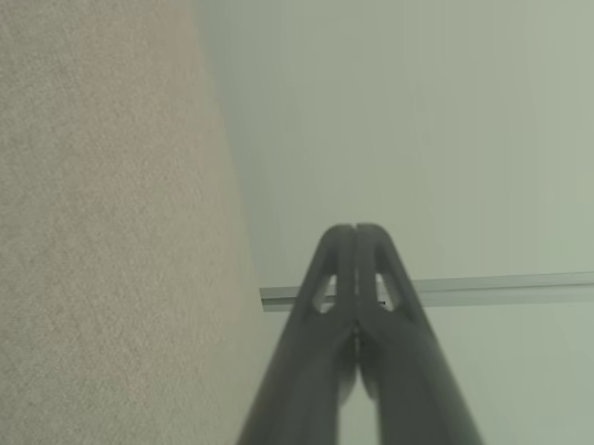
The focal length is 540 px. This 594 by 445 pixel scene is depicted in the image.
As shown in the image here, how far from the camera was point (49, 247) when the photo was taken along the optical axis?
23.1 centimetres

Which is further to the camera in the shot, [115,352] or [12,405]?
[115,352]

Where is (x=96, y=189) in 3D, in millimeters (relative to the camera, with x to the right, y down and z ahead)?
(-93, -16, 265)

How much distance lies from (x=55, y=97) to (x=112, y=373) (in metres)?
0.13

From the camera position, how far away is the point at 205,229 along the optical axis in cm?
41.0

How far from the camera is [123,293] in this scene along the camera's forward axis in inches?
11.37

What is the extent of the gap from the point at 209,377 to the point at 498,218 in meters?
0.46

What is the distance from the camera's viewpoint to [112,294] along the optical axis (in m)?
0.28

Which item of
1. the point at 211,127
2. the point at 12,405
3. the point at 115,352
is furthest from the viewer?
the point at 211,127

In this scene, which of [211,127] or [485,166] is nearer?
[211,127]

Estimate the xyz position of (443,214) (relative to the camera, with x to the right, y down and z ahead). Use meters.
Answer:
(0.193, -0.009, 0.716)

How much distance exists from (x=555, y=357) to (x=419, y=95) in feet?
1.60

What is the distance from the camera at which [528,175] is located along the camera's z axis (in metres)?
0.67

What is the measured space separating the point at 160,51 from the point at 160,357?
0.18 metres

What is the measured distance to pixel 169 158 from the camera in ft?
1.14

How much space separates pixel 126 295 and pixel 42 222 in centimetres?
7.4

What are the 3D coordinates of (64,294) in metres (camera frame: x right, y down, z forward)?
(-0.096, 0.029, 0.242)

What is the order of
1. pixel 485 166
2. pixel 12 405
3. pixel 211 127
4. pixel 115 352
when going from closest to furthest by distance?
pixel 12 405
pixel 115 352
pixel 211 127
pixel 485 166

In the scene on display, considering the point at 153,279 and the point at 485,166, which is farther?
the point at 485,166

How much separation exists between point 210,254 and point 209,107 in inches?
4.45

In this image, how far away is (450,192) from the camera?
698 mm

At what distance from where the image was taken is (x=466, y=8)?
1.845ft

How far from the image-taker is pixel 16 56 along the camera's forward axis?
0.21 meters
